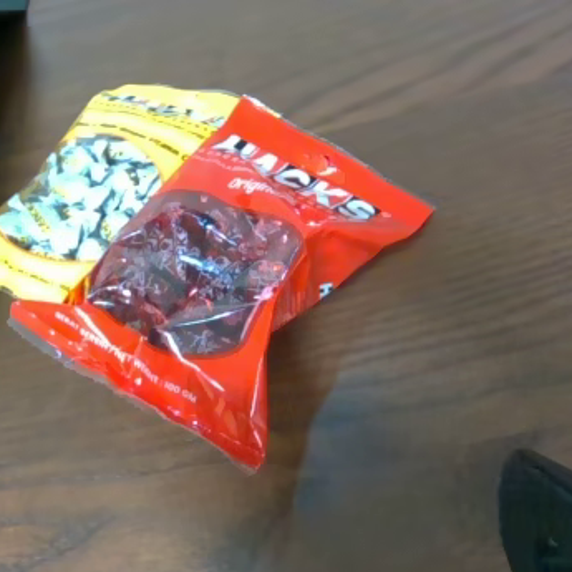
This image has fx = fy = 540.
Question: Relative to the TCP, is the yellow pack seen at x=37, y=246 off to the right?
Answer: No.

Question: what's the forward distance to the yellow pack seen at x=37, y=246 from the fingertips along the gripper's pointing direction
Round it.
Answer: I'd say 0.17 metres.

